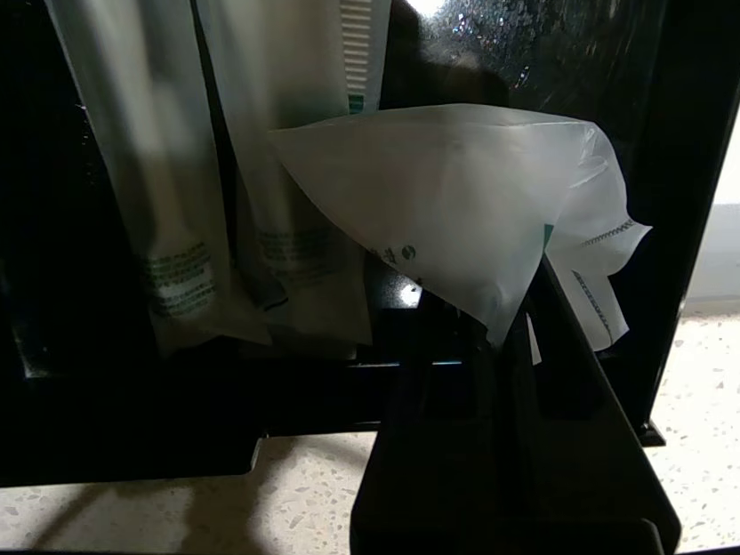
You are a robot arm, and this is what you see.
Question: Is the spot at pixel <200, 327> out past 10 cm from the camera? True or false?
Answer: True

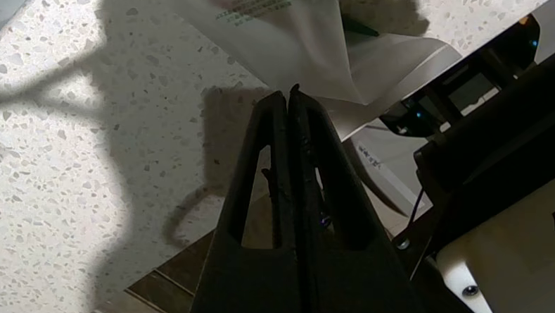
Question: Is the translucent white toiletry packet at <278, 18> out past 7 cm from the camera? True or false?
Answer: True

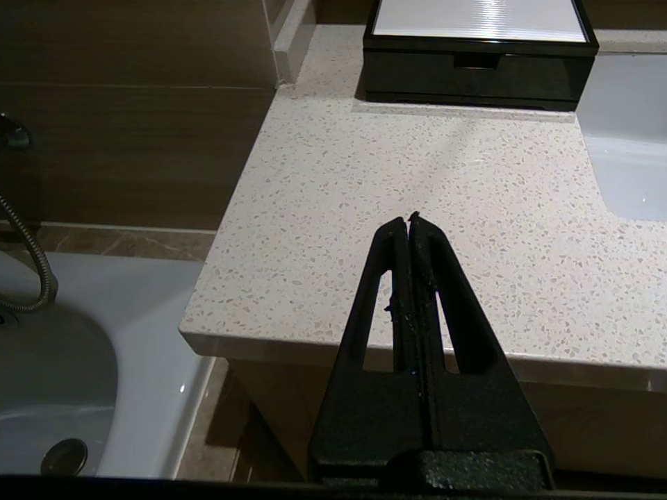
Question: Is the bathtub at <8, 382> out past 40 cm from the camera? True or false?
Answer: True

